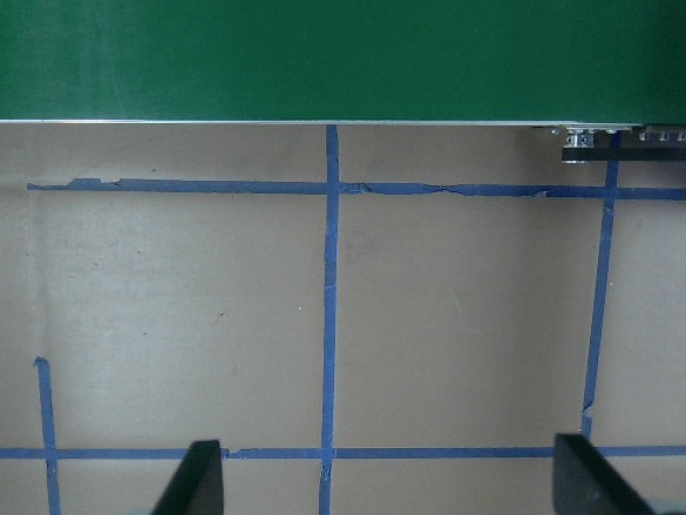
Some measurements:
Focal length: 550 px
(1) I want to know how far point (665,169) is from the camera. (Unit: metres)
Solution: roughly 0.465m
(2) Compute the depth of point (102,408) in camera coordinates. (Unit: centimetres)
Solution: roughly 48.6cm
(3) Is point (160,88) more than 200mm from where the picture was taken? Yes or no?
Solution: yes
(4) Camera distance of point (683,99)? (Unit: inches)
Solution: roughly 15.0in
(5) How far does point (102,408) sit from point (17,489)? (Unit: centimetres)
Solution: roughly 11.5cm
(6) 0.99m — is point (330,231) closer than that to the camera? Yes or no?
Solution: yes
